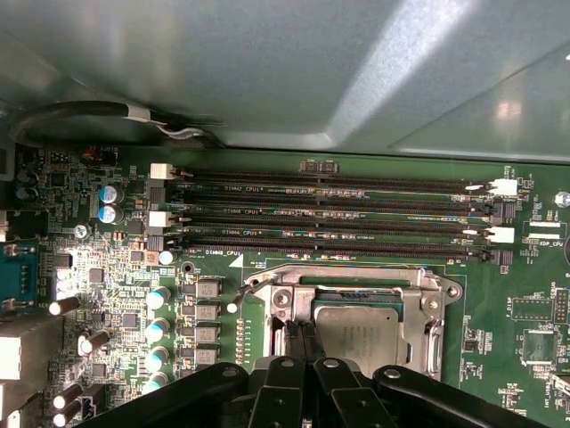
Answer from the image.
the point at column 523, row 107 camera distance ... 9.5 centimetres
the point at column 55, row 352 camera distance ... 16.4 centimetres
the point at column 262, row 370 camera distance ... 10.7 centimetres
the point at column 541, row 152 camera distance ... 15.6 centimetres
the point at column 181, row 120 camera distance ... 14.3 centimetres
